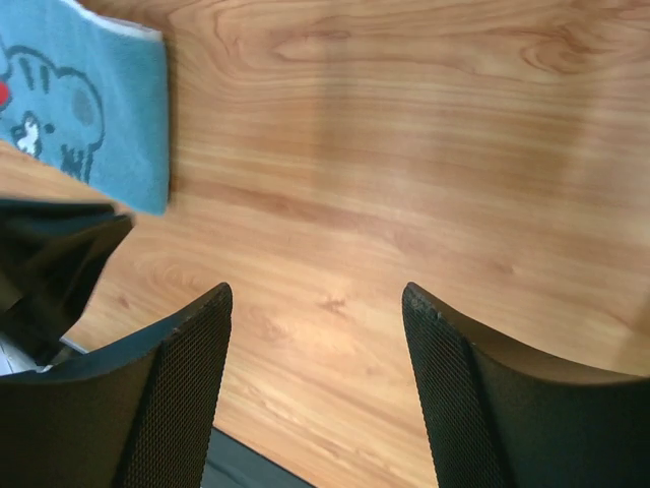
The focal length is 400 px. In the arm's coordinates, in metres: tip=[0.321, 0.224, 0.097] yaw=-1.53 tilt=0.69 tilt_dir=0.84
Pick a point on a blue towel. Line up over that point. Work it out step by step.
Blue towel: at (84, 107)
Where the gripper would land: (399, 226)
Offset right in the image: about -0.249 m
Offset up in the image: about 0.055 m
Image right, in the arm's axes = (cos(yaw), sin(yaw)) = (cos(-1.53), sin(-1.53)) = (0.041, -0.999)
Image up, in the arm's axes = (-sin(yaw), cos(yaw)) = (0.999, 0.041)
Move = offset right * image right + offset up * image up = -0.249 * (0.041, -0.999) + 0.055 * (0.999, 0.041) = (0.045, 0.251) m
Target = tip + move = (0.321, 0.224) + (0.045, 0.251) = (0.366, 0.475) m
Length of the move = sqrt(0.045^2 + 0.251^2) = 0.255 m
Lined up before moving (within 0.02 m)? 0.255 >= 0.02, so no
